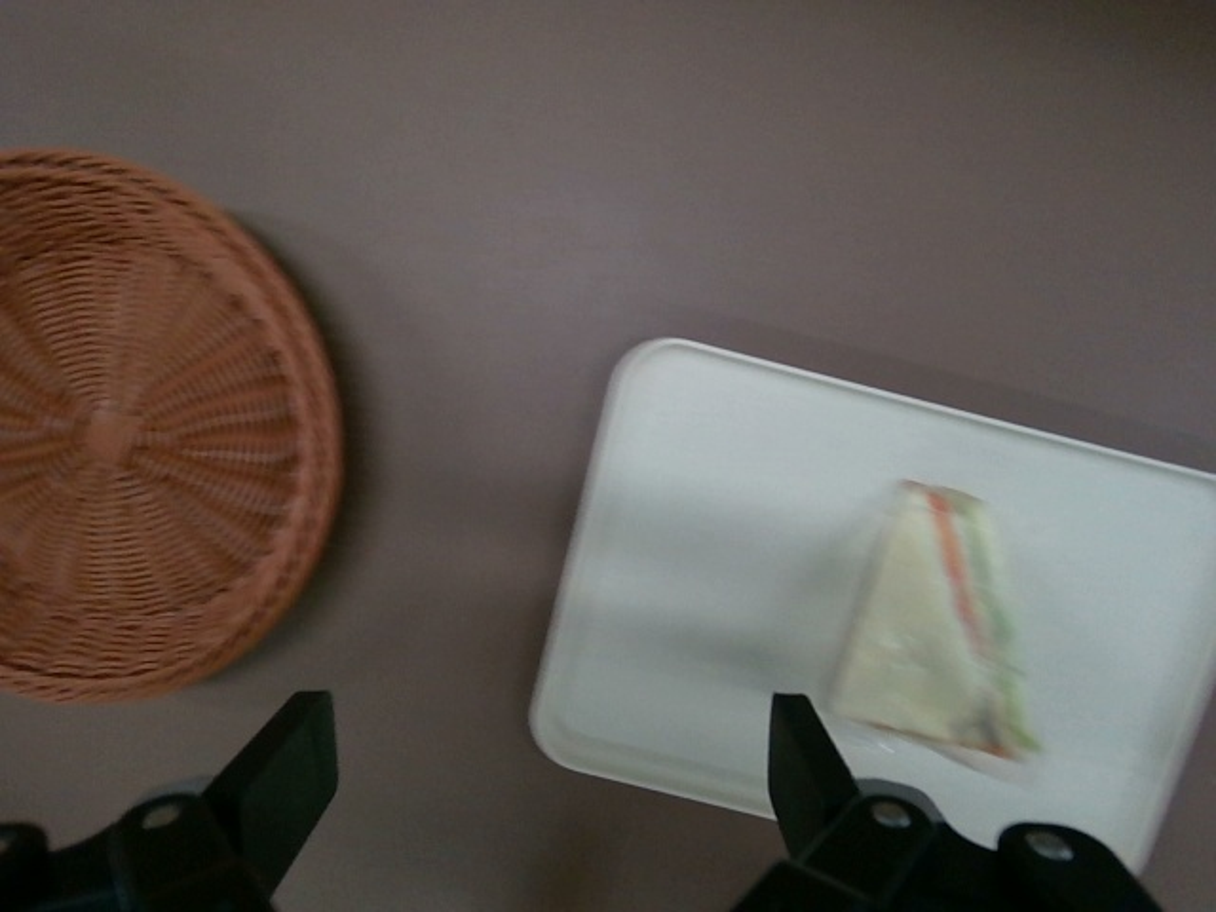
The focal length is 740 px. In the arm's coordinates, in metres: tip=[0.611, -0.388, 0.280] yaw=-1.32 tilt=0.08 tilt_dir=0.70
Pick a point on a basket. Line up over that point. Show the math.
Basket: pixel (171, 428)
Where the gripper would land: (607, 511)
Offset right in the picture ≈ -0.252 m
Offset up in the picture ≈ 0.053 m
Picture right, in the arm's axes = (cos(yaw), sin(yaw)) = (cos(-1.32), sin(-1.32)) = (0.248, -0.969)
Picture up, in the arm's axes = (-sin(yaw), cos(yaw)) = (0.969, 0.248)
Move = offset right · picture right + offset up · picture up = -0.252 · (0.248, -0.969) + 0.053 · (0.969, 0.248) = (-0.011, 0.257) m
Goal = tip + move = (0.611, -0.388) + (-0.011, 0.257) = (0.600, -0.131) m
Distance to move = √((-0.011)² + 0.257²) = 0.257 m
Lined up to begin with (within 0.02 m)? 0.257 ≥ 0.02, so no
